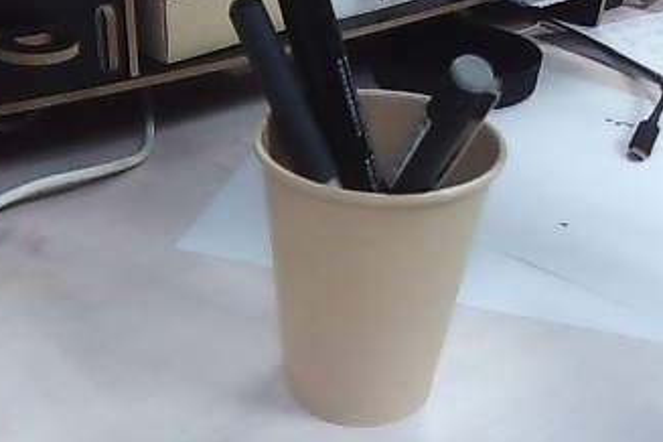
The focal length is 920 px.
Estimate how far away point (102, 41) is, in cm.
41.7
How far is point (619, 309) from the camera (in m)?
0.369
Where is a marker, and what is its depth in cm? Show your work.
Position in the image: (457, 110)
Edges: (424, 118), (465, 143)
Apparent size = √((465 − 424)² + (143 − 118)²) = 48 px
Physical size ≈ 1.3 cm
Distance = focal length × physical size ÷ apparent size = 920 × 1.3 ÷ 48 = 24.9 cm
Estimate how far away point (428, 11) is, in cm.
54.2
